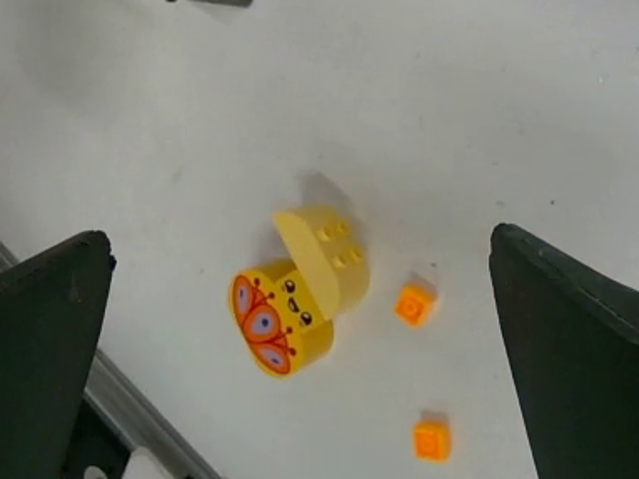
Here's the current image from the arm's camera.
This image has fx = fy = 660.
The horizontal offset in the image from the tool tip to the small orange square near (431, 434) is 6.2 centimeters to the right.
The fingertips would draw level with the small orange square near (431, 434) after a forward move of 2.6 centimeters.
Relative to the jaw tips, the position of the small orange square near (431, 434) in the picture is lower.
